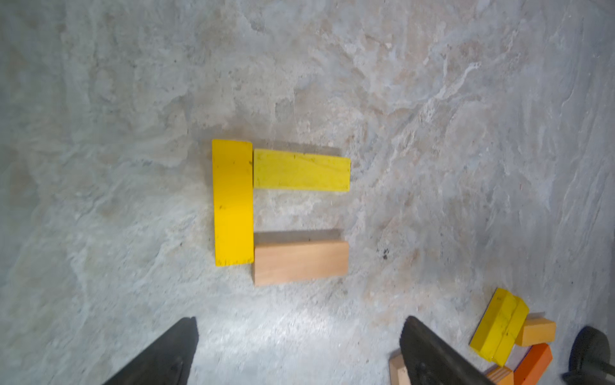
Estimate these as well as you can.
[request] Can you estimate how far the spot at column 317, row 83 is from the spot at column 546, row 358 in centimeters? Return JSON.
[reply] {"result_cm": 52.0}
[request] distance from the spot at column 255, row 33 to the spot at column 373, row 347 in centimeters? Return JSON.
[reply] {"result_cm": 29.9}
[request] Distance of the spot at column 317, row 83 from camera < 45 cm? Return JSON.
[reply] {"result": true}
